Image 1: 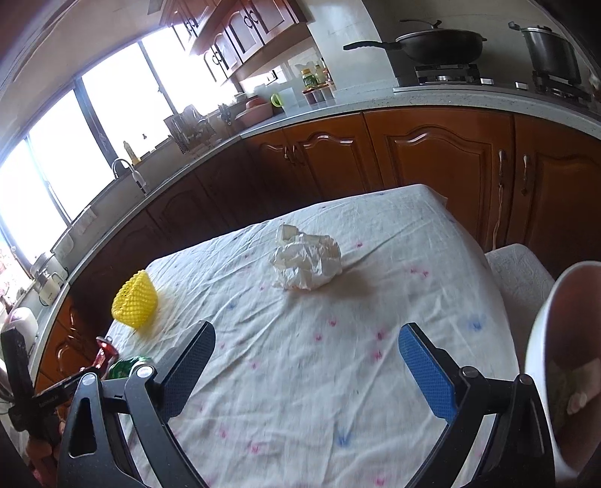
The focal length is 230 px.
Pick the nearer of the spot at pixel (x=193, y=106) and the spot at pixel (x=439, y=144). the spot at pixel (x=439, y=144)
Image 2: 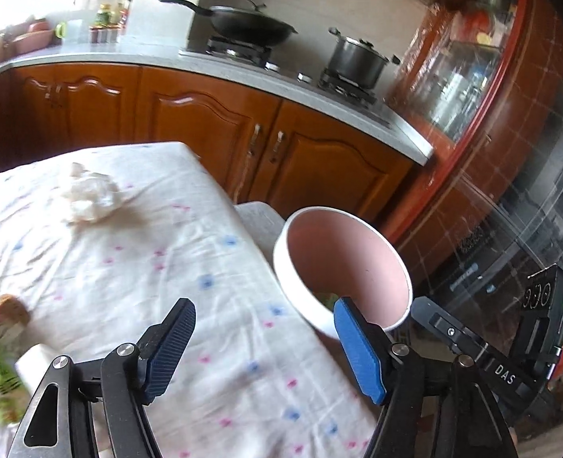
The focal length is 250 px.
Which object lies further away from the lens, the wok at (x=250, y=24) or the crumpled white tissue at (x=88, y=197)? the wok
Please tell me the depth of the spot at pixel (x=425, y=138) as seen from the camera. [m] 0.77 m
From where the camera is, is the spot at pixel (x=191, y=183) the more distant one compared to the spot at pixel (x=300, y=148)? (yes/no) no
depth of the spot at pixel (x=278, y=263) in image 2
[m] 0.28 m
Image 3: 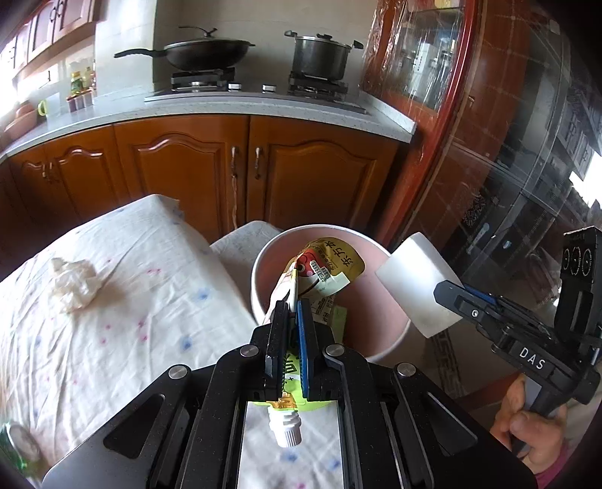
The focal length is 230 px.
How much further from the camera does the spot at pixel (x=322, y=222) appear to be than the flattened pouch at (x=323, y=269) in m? 0.71 m
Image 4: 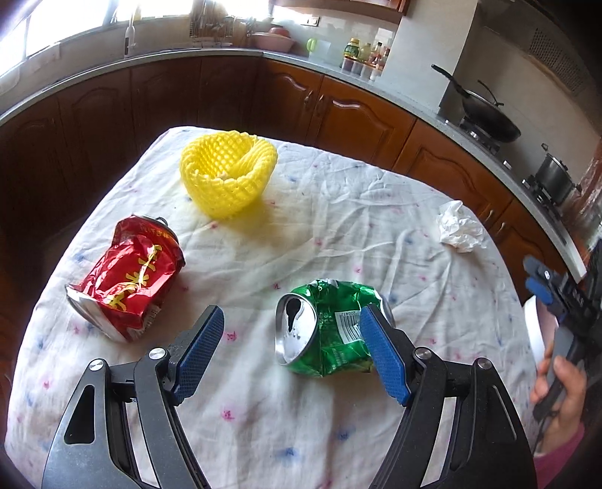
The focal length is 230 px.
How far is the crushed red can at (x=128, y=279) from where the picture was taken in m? 0.14 m
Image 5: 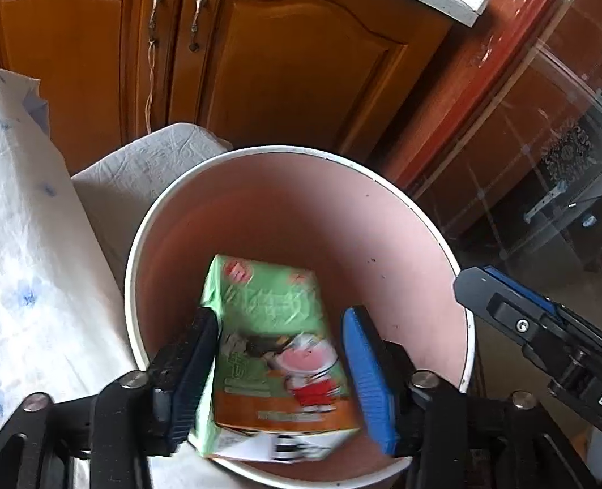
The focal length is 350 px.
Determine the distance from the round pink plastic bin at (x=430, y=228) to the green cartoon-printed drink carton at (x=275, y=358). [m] 0.16 m
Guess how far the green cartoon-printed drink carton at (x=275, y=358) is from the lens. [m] 0.11 m
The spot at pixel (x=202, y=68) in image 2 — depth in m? 0.56 m
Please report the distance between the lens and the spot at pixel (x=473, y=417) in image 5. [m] 0.07 m
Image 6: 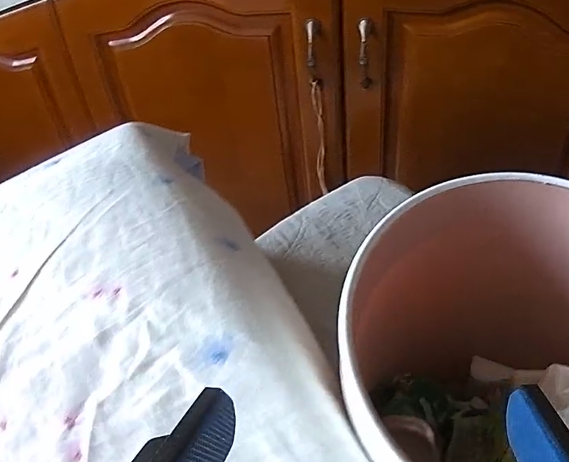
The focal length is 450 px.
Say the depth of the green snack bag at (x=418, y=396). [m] 0.27 m
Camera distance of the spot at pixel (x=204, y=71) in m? 0.67 m
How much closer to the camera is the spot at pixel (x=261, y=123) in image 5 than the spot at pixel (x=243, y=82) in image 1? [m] 0.96 m
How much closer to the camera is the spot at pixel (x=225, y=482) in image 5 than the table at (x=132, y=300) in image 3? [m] 0.09 m
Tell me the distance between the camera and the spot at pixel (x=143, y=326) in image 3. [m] 0.21 m
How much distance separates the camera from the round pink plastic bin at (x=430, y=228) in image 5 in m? 0.23 m
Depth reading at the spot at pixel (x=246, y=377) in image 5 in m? 0.11 m
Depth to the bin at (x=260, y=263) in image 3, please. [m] 0.27 m
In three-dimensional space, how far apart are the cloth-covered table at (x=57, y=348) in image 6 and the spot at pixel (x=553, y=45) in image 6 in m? 0.65 m
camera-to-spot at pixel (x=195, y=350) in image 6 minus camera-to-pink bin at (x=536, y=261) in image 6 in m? -0.06 m
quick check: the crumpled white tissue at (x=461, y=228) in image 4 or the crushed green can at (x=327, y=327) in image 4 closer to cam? the crushed green can
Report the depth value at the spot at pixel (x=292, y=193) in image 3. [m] 0.75 m
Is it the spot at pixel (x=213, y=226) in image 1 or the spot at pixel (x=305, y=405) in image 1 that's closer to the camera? the spot at pixel (x=305, y=405) in image 1
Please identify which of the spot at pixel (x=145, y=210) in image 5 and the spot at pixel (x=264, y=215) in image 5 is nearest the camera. the spot at pixel (x=264, y=215) in image 5
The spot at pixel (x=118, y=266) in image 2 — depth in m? 0.21 m
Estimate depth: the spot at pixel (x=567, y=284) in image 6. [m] 0.26 m
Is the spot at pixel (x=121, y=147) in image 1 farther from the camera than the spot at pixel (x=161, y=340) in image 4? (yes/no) yes
